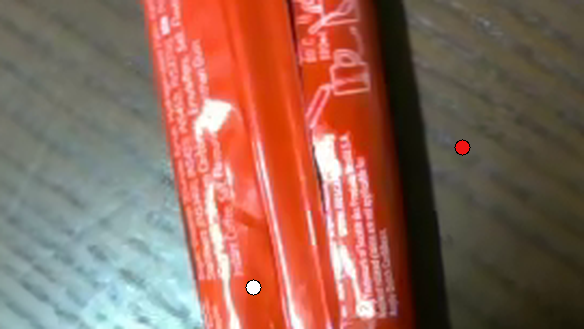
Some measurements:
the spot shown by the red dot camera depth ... 9 centimeters
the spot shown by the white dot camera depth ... 9 centimeters
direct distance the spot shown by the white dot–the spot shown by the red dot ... 3 centimeters
